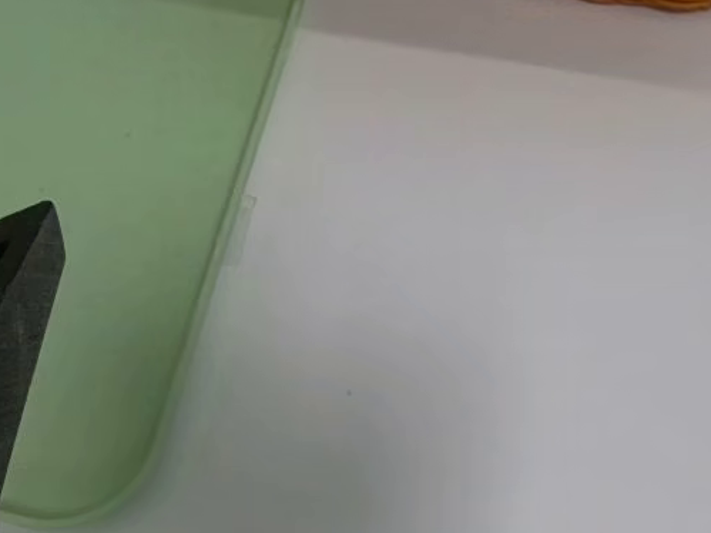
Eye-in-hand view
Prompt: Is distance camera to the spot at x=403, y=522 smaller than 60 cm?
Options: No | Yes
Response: Yes

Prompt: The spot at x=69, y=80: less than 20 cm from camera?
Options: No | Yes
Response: No

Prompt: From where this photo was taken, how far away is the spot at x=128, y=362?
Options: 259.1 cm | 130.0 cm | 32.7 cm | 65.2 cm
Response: 32.7 cm

